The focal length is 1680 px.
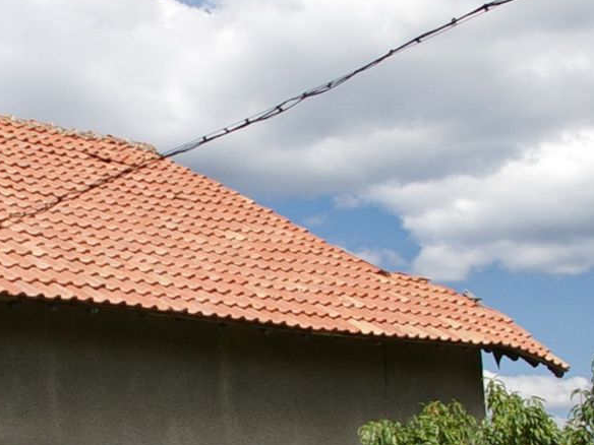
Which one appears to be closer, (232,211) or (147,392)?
(147,392)

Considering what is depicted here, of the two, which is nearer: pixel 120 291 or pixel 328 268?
pixel 120 291

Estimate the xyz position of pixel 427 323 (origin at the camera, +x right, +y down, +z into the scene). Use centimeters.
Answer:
(140, 109, 1828)

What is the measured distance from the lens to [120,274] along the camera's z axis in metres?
15.8

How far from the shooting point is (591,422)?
38.9ft

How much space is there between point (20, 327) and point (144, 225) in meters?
2.90

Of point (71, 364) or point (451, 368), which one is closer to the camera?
point (71, 364)

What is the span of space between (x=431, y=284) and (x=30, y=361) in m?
6.21

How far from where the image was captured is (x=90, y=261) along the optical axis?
52.0ft

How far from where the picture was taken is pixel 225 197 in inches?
806

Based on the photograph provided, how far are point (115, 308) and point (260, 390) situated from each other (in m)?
2.51

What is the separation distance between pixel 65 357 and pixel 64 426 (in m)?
0.65

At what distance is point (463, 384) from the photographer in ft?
63.0

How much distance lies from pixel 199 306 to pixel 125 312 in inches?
29.2

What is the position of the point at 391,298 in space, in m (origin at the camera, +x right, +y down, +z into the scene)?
(1.03, 0.83, 18.63)

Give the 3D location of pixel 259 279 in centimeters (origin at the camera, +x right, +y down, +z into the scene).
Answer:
(-39, 59, 1735)

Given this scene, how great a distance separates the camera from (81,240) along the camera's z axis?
53.9 feet

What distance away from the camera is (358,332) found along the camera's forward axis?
17.0m

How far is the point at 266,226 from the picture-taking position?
1985 centimetres

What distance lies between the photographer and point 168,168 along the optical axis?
2083cm

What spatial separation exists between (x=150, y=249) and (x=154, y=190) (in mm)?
2579
